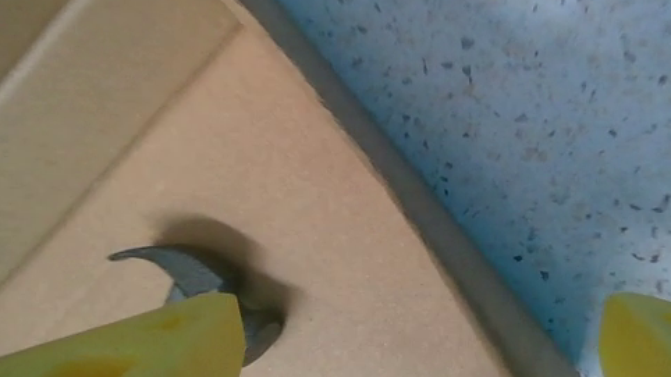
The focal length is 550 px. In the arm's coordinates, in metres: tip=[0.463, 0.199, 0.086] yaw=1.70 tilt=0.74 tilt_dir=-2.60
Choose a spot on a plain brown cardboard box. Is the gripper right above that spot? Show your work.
Plain brown cardboard box: at (135, 113)
Going straight down, the gripper lands at: (464, 301)
Offset right in the picture ~ -0.133 m
Offset up in the picture ~ 0.060 m
Picture right, in the arm's axes = (cos(yaw), sin(yaw)) = (cos(1.70), sin(1.70)) = (-0.129, 0.992)
Picture up, in the arm's axes = (-sin(yaw), cos(yaw)) = (-0.992, -0.129)
Move = offset right * picture right + offset up * picture up = -0.133 * (-0.129, 0.992) + 0.060 * (-0.992, -0.129) = (-0.042, -0.140) m
New position = tip + move = (0.463, 0.199) + (-0.042, -0.140) = (0.421, 0.059) m
Distance to move = sqrt((-0.042)**2 + (-0.140)**2) = 0.146 m
Lined up (within 0.02 m)? 0.146 >= 0.02, so no
